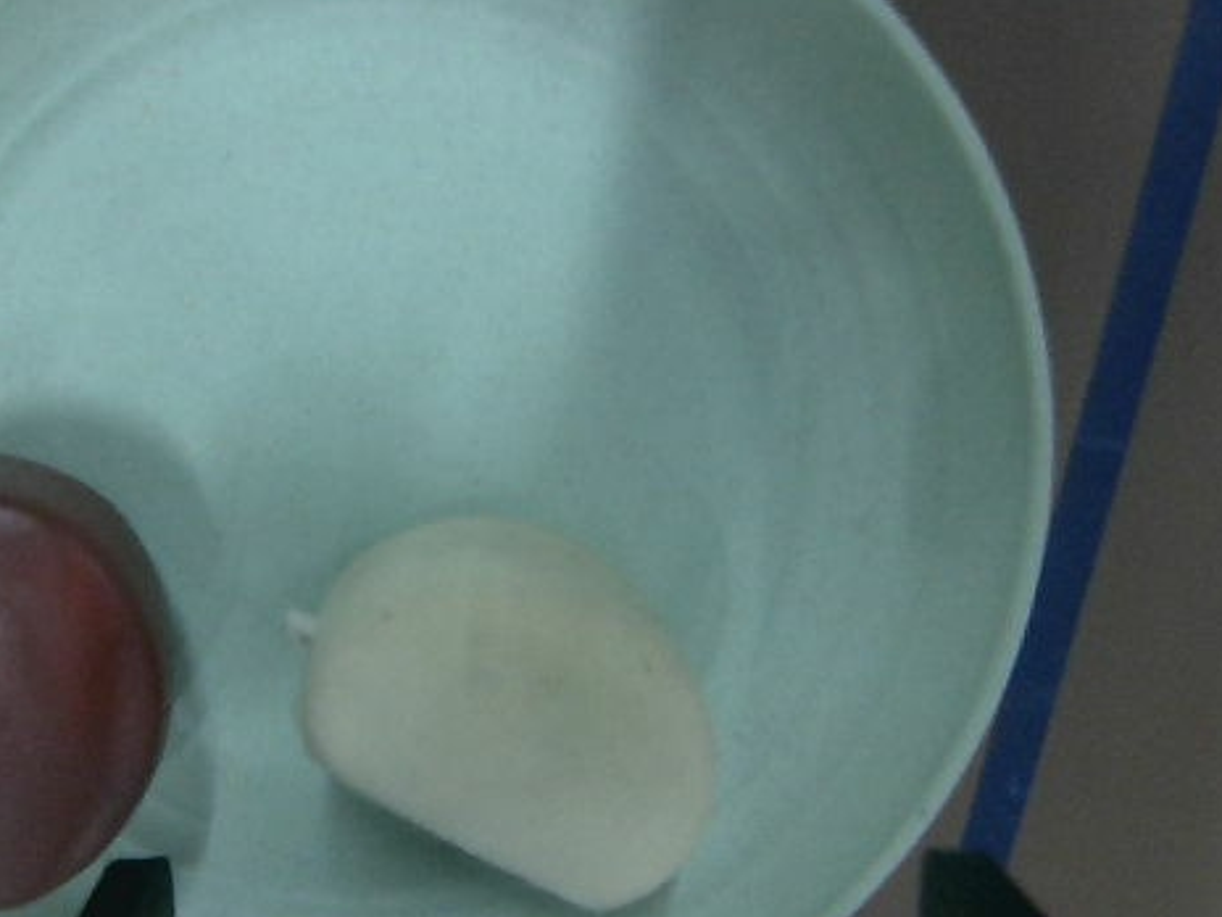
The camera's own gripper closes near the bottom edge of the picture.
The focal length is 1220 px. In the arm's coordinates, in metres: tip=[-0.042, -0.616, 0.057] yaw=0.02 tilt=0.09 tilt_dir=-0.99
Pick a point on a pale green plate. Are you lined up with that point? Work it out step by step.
Pale green plate: at (327, 177)
Spot straight below the gripper: (526, 831)
Offset right in the picture ≈ -0.027 m
Offset up in the picture ≈ 0.094 m
Picture right, in the arm's axes = (cos(yaw), sin(yaw)) = (cos(0.02), sin(0.02)) = (1.000, 0.020)
Picture up, in the arm's axes = (-sin(yaw), cos(yaw)) = (-0.020, 1.000)
Move = offset right * picture right + offset up * picture up = -0.027 * (1.000, 0.020) + 0.094 * (-0.020, 1.000) = (-0.029, 0.093) m
New position = tip + move = (-0.042, -0.616) + (-0.029, 0.093) = (-0.071, -0.523) m
Length of the move = sqrt((-0.029)^2 + 0.093^2) = 0.097 m
Lined up (within 0.02 m)? 0.097 >= 0.02, so no
